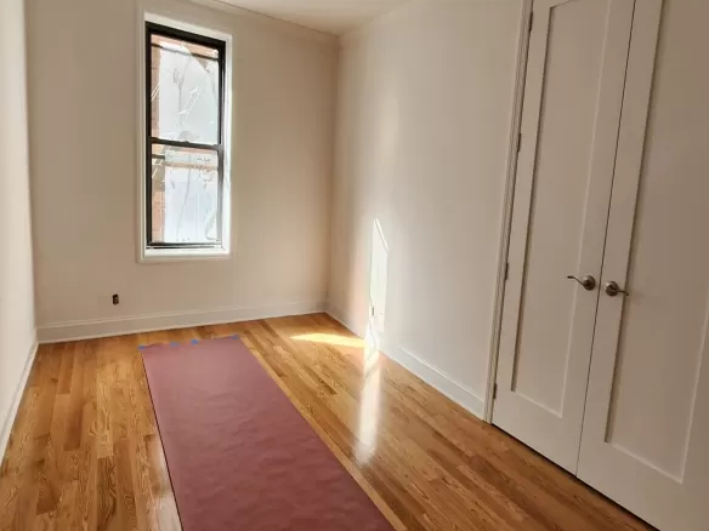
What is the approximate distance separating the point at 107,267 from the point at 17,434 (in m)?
1.63

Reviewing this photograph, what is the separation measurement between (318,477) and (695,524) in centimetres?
150

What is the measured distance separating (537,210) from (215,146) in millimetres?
2850

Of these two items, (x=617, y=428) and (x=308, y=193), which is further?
(x=308, y=193)

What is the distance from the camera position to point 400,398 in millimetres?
2976

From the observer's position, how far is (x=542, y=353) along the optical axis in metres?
2.42

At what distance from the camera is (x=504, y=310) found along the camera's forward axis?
103 inches

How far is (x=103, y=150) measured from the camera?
3431mm

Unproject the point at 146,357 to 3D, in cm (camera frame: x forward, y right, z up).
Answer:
(330, -156, -68)

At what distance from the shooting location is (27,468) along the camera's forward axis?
1.98 m

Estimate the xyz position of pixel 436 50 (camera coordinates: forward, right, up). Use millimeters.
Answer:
(3111, 550, 1463)

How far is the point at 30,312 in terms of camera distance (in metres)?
3.11

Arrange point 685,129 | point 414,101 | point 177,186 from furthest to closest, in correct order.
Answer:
point 177,186, point 414,101, point 685,129

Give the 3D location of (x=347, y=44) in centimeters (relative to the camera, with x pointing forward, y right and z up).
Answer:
(421, -7, 206)

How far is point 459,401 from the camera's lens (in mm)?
2949

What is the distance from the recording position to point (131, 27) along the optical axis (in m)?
3.42

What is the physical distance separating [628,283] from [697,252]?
0.93 ft

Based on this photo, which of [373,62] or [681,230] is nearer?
[681,230]

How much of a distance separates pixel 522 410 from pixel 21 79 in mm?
3684

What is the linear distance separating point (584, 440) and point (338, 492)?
1189 mm

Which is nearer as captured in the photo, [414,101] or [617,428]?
[617,428]

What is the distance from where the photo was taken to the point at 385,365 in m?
3.52

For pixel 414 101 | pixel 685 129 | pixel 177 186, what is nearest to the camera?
pixel 685 129
